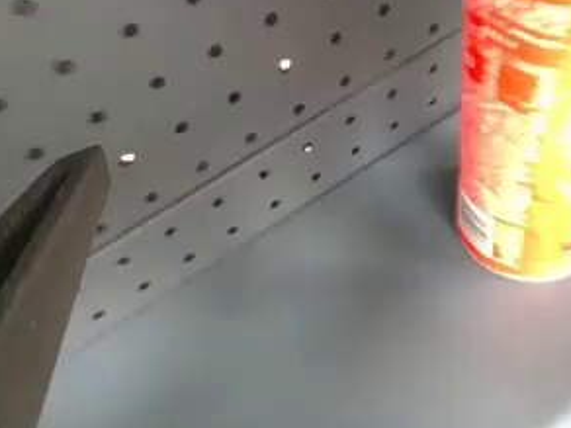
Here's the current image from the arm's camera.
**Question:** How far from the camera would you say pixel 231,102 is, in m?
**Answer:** Around 0.257 m.

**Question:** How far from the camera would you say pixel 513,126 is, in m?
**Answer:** Around 0.211 m.

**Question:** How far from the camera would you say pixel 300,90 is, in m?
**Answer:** Around 0.271 m.

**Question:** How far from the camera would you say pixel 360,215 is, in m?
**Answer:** Around 0.322 m.

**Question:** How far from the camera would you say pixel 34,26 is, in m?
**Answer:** Around 0.194 m.

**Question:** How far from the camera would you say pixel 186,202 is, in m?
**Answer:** Around 0.281 m.

